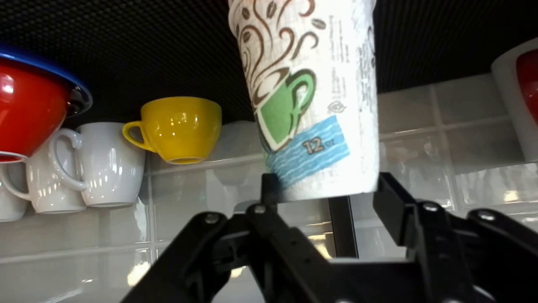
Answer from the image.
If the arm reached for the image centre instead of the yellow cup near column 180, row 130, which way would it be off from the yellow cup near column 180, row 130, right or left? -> Right
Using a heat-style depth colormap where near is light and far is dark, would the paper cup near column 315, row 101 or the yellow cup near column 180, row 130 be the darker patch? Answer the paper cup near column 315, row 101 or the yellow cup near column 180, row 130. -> The yellow cup
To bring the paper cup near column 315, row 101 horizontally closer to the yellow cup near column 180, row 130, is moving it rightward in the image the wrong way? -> Yes
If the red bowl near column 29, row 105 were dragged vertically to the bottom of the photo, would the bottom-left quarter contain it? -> Yes
